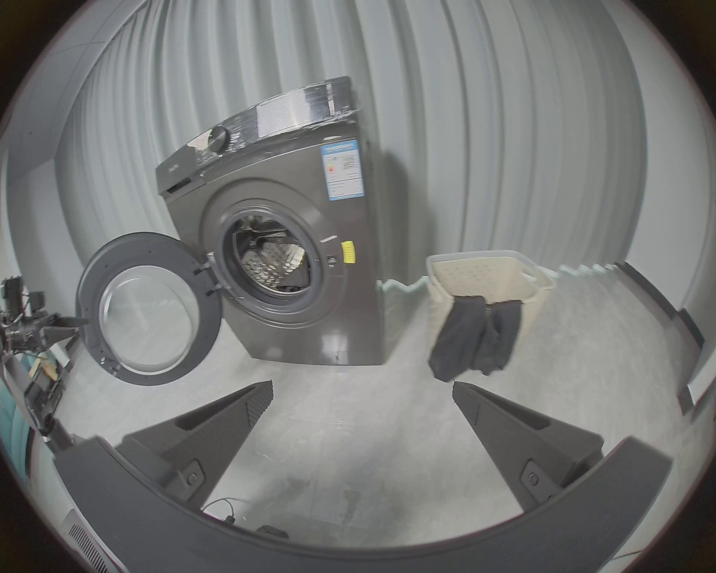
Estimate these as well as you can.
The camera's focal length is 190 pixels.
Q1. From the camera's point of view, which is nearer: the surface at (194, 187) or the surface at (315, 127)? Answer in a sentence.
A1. Weighing the surface at (194, 187) against the surface at (315, 127) for camera distance, the nearer is the surface at (315, 127).

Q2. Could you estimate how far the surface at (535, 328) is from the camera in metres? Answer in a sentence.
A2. The estimated depth of the surface at (535, 328) from the camera is 0.697m.

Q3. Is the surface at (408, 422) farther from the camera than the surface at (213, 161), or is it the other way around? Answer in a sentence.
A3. Between the surface at (408, 422) and the surface at (213, 161), the one lying at greater depth is the surface at (408, 422).

